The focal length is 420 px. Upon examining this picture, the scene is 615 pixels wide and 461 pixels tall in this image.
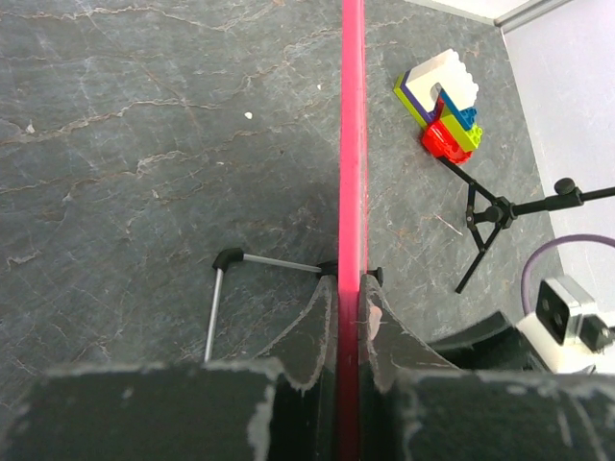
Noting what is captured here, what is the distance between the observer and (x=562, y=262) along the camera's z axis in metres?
0.80

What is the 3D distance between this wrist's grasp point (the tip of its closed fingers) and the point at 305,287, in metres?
0.23

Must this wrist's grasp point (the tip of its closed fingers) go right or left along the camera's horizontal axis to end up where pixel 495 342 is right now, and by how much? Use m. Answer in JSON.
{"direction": "right", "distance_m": 0.139}

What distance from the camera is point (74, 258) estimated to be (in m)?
0.27

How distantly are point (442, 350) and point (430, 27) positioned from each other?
1.578 feet

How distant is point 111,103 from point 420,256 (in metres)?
0.35

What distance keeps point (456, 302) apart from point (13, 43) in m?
0.49

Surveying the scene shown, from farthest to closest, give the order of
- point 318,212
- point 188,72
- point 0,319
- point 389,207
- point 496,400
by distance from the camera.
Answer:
point 389,207, point 318,212, point 188,72, point 0,319, point 496,400

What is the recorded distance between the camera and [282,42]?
0.41m

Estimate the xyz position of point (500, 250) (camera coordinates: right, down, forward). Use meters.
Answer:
(0.303, 0.031, 0.622)

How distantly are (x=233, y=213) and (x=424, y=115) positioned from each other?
301 millimetres

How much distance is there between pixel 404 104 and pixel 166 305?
0.37 metres

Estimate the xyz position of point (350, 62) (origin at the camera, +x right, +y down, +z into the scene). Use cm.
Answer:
(1.5, -5.7, 14.1)

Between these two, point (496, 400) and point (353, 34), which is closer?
point (496, 400)

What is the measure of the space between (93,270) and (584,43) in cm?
85.1

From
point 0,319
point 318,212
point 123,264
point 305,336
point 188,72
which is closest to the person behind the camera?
point 305,336

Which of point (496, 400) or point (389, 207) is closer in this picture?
point (496, 400)

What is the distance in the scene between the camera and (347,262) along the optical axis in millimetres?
123

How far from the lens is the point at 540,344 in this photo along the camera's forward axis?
0.31 meters

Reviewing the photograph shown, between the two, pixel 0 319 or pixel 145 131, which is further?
pixel 145 131

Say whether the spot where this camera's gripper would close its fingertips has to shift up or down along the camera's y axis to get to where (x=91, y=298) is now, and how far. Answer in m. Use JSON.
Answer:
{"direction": "down", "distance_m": 0.024}

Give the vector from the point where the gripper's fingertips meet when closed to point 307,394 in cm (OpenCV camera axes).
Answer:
(-1.5, -0.3, -10.8)

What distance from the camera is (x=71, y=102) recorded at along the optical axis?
28.6 cm

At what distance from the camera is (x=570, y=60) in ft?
2.38

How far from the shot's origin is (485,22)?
2.391 feet

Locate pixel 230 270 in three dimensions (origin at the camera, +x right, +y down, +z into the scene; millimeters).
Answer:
(-60, 32, 336)

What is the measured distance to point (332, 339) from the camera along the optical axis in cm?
9.1
